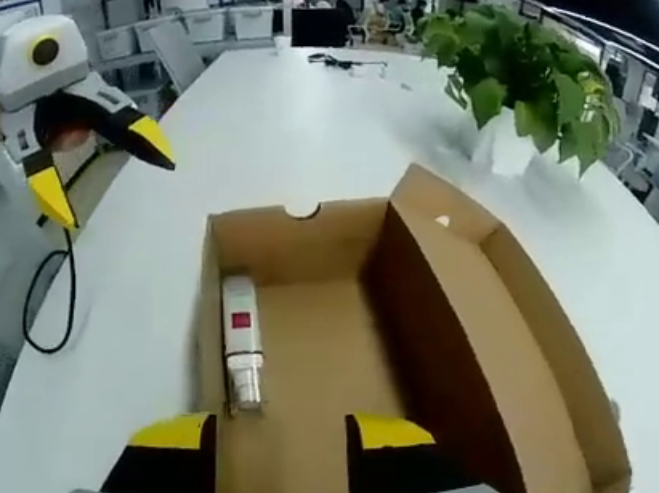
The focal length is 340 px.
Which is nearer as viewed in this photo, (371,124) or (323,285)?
(323,285)

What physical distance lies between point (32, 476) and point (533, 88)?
28.07 inches

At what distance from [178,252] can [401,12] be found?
6512mm

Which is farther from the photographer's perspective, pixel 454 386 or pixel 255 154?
pixel 255 154

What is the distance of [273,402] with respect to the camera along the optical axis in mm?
228

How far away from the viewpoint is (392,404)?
0.23 meters

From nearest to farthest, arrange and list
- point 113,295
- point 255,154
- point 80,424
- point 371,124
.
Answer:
point 80,424 < point 113,295 < point 255,154 < point 371,124

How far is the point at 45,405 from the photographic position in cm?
18.8

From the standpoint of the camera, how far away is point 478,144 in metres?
0.54

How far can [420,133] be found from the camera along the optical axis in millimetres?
643

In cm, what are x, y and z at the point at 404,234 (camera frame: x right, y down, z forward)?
(6.0, -1.0, 26.3)

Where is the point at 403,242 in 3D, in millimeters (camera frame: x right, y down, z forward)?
(59, -4, 265)

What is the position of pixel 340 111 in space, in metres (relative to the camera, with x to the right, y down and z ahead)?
(0.031, -0.296, 0.700)

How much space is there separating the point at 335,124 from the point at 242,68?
638mm

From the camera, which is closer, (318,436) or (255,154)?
(318,436)

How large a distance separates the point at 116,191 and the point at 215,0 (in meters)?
5.16

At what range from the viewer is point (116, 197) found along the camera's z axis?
0.42m

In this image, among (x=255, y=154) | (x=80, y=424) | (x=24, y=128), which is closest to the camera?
(x=24, y=128)

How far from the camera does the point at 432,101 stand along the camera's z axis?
84.4 centimetres

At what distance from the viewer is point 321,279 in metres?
0.32

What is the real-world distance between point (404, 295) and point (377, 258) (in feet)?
0.19

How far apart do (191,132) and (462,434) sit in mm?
641

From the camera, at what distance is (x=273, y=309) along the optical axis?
0.29 m
